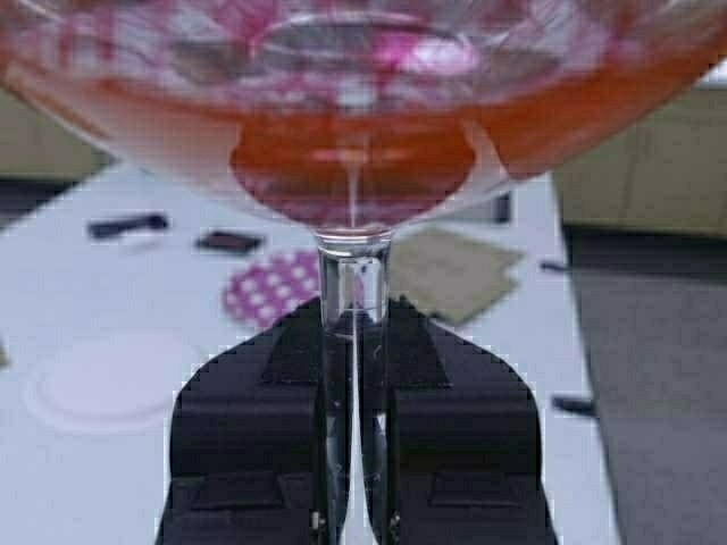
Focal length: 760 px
> does the camera sit more than 0.6 m from the spot at (531, 193)
Yep
> Say which is nearer to the lens: the spot at (83, 262) or the spot at (618, 307). Answer in a sentence.
Out of the spot at (83, 262) and the spot at (618, 307), closest to the camera is the spot at (83, 262).
> depth of the spot at (650, 276)
I need it in meters. Round it. Answer in a sentence.
The distance between the camera and the spot at (650, 276) comes out to 3.2 m.
> Work out how far the spot at (621, 443) is from the camera's viewpoint. I need it in meters. Round it. Answer in a sentence.
In this image, the depth of the spot at (621, 443) is roughly 2.2 m.
